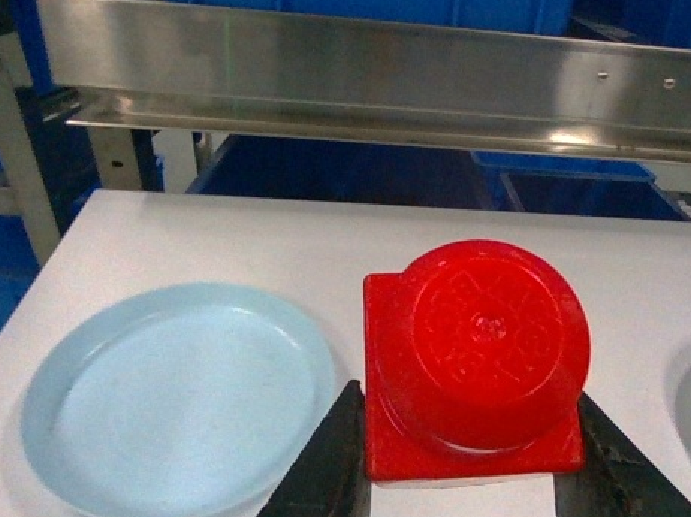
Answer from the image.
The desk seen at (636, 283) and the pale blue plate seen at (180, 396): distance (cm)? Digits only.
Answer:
37.7
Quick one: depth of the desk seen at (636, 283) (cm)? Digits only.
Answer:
49.8
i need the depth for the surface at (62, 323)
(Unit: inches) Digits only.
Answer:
17.4
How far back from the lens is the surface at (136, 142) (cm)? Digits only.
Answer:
58.3
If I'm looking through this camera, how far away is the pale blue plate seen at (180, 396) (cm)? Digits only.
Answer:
39.1
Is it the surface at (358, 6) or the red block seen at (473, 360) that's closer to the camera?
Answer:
red block seen at (473, 360)
